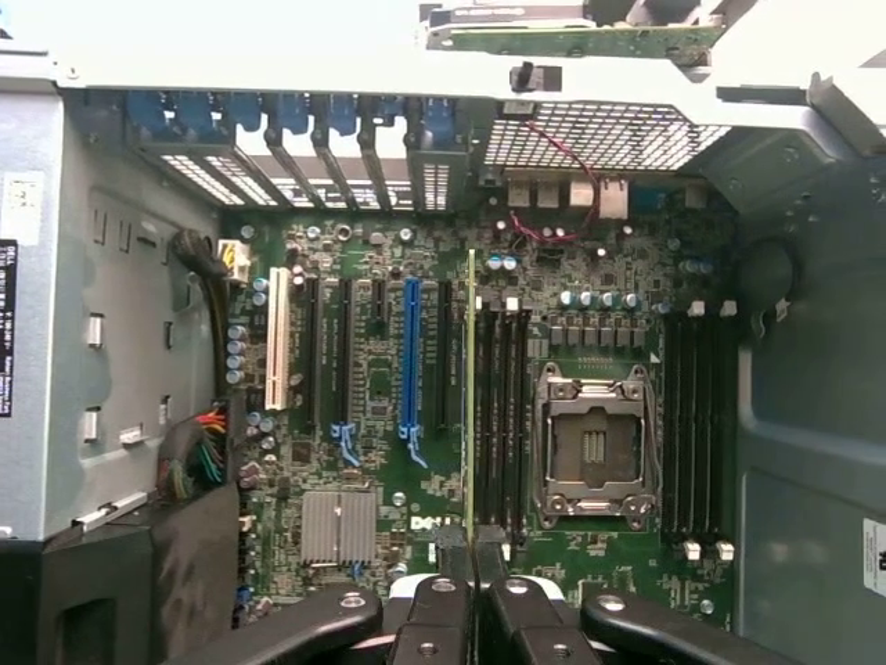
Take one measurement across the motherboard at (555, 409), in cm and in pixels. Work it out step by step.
True size: about 30.8 cm
Edges: (245, 417), (732, 405)
Size in the image = sqrt((732 - 245)^2 + (417 - 405)^2) = 487 px
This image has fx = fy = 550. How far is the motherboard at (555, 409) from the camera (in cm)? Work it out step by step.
Depth = focal length * true size / size in the image = 550 * 30.8 / 487 = 34.8 cm
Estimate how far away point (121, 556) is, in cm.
21.4
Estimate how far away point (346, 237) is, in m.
0.35
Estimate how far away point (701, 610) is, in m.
0.34
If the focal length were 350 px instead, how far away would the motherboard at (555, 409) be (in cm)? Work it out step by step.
Depth = focal length * true size / size in the image = 350 * 30.8 / 487 = 22.1 cm
